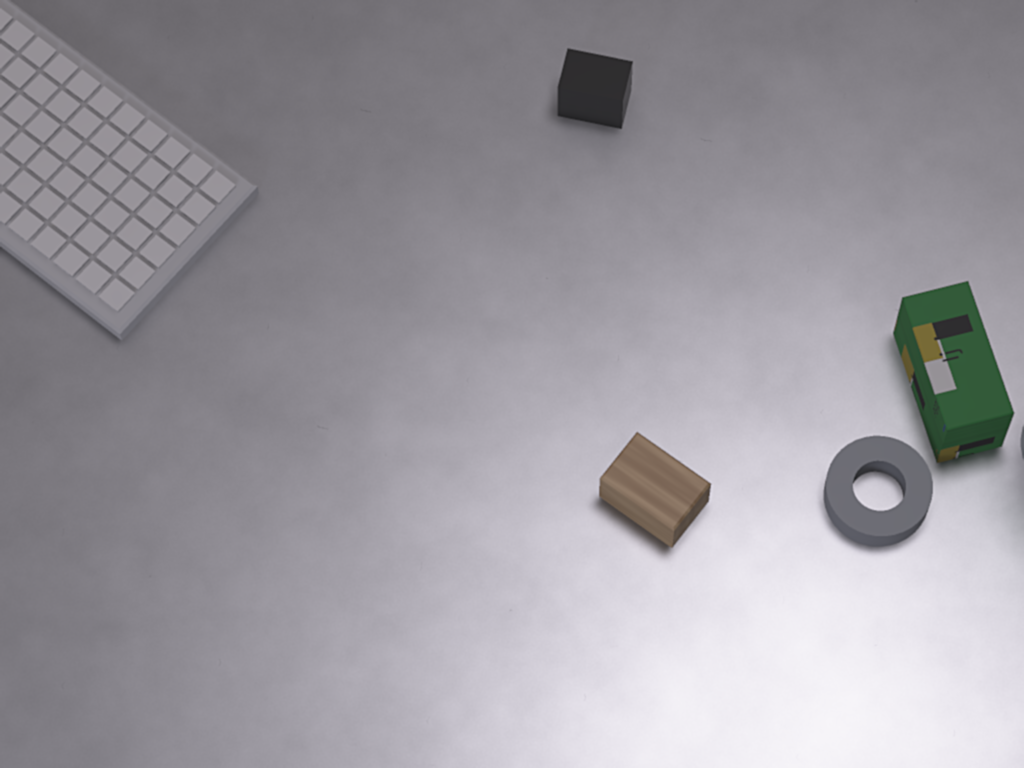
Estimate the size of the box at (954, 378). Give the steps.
Actual size ≈ 10.3 cm
Edge pixels: (925, 291), (980, 451)
Size in pixels = sqrt((980 - 925)^2 + (451 - 291)^2) = 169 px
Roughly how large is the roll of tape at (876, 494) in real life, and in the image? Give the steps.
Actual size ≈ 6.7 cm
Edge pixels: (860, 542), (895, 439)
Size in pixels = sqrt((895 - 860)^2 + (542 - 439)^2) = 109 px
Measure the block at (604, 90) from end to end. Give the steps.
Actual size ≈ 4.5 cm
Edge pixels: (559, 81), (629, 95)
Size in pixels = sqrt((629 - 559)^2 + (95 - 81)^2) = 71 px
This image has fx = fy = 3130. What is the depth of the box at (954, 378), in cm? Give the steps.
Distance from the camera = focal length * actual size / size in pixels = 3130 * 10.3 / 169 = 190.8 cm
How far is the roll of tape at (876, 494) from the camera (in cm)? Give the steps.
Distance from the camera = focal length * actual size / size in pixels = 3130 * 6.7 / 109 = 192.4 cm
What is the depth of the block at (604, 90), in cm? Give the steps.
Distance from the camera = focal length * actual size / size in pixels = 3130 * 4.5 / 71 = 198.4 cm
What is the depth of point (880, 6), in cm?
202.8
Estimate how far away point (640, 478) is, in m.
1.872
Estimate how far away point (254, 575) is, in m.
1.888
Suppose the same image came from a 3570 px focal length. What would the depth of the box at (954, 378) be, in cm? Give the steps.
Distance from the camera = focal length * actual size / size in pixels = 3570 * 10.3 / 169 = 217.6 cm
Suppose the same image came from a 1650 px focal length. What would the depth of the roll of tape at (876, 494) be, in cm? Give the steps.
Distance from the camera = focal length * actual size / size in pixels = 1650 * 6.7 / 109 = 101.4 cm
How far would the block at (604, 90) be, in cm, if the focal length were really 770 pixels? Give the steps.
Distance from the camera = focal length * actual size / size in pixels = 770 * 4.5 / 71 = 48.8 cm
